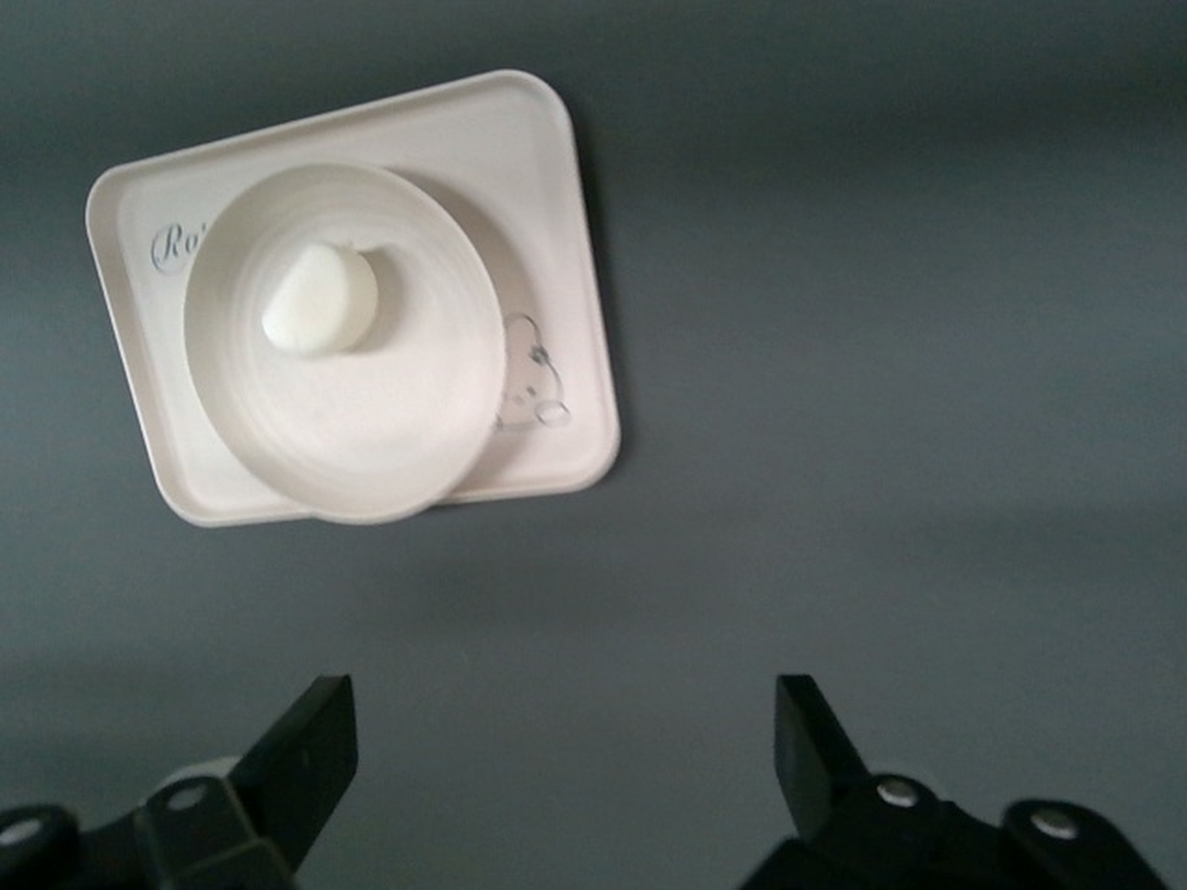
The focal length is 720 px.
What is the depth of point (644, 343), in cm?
38.4
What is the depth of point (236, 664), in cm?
48.7
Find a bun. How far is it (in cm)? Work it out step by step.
Pixel: (319, 297)
Edges: (301, 355), (350, 249)
Apparent size = √((350 - 301)² + (355 - 249)²) = 117 px
True size ≈ 6.1 cm
Distance = focal length × true size / apparent size = 720 × 6.1 / 117 = 37.5 cm
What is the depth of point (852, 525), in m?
0.38
